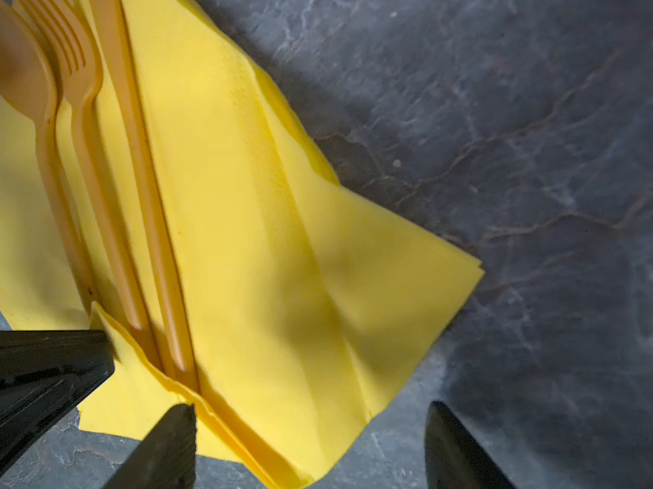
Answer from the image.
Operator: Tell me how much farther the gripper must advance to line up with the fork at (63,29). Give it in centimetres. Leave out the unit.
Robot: 9.4
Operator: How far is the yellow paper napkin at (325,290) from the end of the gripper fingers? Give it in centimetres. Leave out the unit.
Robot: 3.3
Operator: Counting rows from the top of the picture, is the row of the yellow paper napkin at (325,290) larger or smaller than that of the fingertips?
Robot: smaller
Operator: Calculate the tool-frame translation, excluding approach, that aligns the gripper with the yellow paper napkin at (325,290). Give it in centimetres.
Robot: right: 0.6, up: 2.1
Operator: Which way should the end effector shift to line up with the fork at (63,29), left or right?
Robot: left
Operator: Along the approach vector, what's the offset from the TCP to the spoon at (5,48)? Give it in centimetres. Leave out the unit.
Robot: 10.0
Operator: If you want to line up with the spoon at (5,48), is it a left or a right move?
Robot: left
